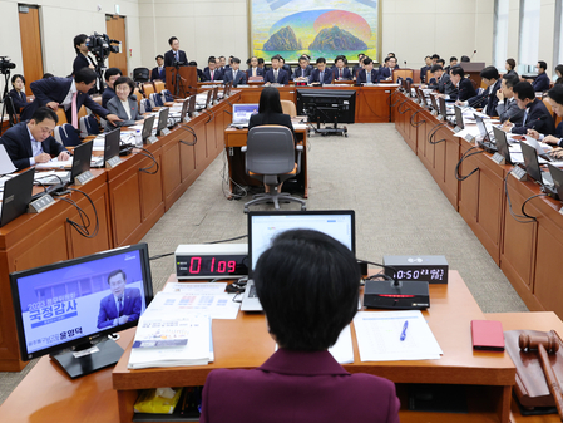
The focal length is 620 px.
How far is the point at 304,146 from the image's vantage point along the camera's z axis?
243 inches

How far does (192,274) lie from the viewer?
2.30 metres

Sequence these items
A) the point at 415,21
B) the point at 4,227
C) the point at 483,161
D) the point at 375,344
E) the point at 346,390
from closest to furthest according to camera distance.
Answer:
the point at 346,390 → the point at 375,344 → the point at 4,227 → the point at 483,161 → the point at 415,21

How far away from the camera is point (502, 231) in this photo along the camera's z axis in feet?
13.9

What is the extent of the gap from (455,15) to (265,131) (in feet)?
41.0

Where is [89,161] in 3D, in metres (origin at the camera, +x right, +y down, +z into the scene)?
(-1.25, -0.33, 4.13)

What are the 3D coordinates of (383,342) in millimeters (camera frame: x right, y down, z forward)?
(291, 372, 1788)

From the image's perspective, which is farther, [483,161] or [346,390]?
[483,161]

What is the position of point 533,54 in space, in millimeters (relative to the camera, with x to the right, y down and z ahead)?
(5417, -3368, 13085)

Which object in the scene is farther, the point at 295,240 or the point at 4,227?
the point at 4,227

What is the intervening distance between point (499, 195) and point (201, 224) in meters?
2.59

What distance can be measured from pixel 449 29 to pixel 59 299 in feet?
52.5

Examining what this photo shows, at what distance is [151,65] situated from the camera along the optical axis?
1673 centimetres

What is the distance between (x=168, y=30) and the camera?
16512 mm

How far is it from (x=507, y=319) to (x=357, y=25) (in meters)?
15.0

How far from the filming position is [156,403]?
1.78 m

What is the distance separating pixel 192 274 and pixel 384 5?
49.5 feet

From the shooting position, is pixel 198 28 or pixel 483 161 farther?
pixel 198 28

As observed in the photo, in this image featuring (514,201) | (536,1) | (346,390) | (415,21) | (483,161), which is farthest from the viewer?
(415,21)

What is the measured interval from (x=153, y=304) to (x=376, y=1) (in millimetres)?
15367

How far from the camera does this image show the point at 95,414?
5.91ft

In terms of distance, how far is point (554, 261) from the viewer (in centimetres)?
317

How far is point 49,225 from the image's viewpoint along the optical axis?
3.38 meters
